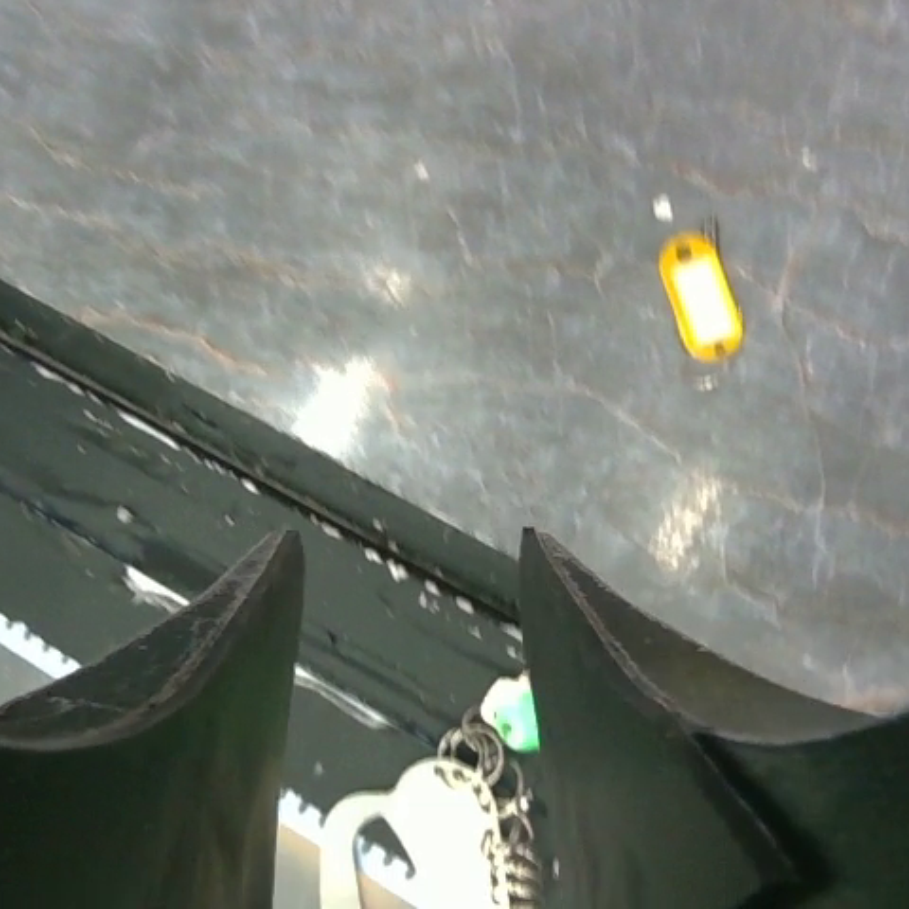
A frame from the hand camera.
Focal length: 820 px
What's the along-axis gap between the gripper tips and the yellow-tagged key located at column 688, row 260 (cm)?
about 17.4 centimeters
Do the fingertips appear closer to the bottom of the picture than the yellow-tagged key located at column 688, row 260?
yes
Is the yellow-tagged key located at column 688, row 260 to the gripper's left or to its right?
right
